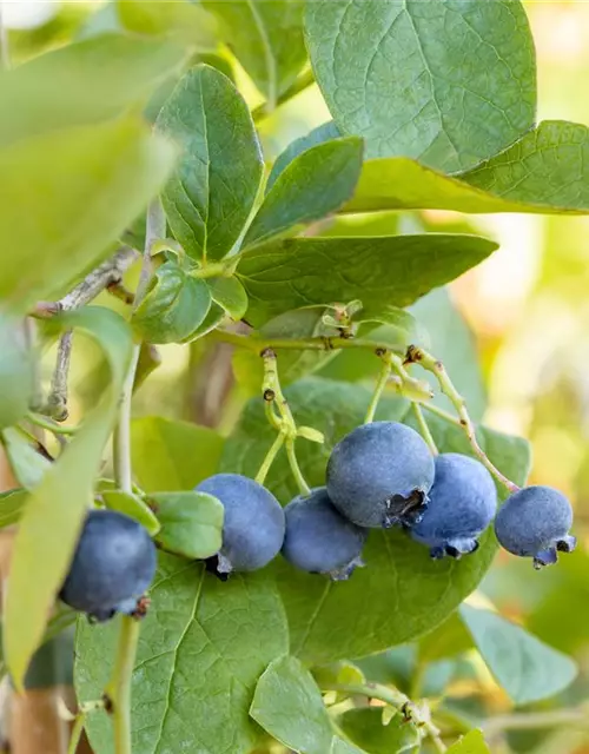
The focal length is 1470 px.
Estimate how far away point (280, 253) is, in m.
0.216
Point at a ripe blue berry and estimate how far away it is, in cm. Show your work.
Pixel: (456, 507)
Opposite edges: (441, 556), (471, 458)
Apparent size = sqrt((471 - 441)^2 + (556 - 458)^2) = 102 px
True size: about 1.5 cm
Depth = focal length * true size / apparent size = 1470 * 1.5 / 102 = 21.6 cm
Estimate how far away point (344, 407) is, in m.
0.261
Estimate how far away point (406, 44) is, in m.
0.220
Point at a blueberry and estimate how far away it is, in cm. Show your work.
Pixel: (110, 566)
Opposite edges: (91, 617), (127, 516)
Apparent size = sqrt((127 - 91)^2 + (617 - 516)^2) = 107 px
True size: about 1.3 cm
Depth = focal length * true size / apparent size = 1470 * 1.3 / 107 = 17.9 cm
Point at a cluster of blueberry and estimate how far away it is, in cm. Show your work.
Pixel: (332, 521)
Opposite edges: (74, 560), (558, 493)
Apparent size = sqrt((558 - 74)^2 + (560 - 493)^2) = 489 px
True size: about 7.1 cm
Depth = focal length * true size / apparent size = 1470 * 7.1 / 489 = 21.3 cm
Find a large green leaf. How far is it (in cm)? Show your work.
Pixel: (386, 554)
Opposite edges: (278, 358), (401, 641)
Apparent size = sqrt((401 - 278)^2 + (641 - 358)^2) = 309 px
True size: about 5.1 cm
Depth = focal length * true size / apparent size = 1470 * 5.1 / 309 = 24.3 cm
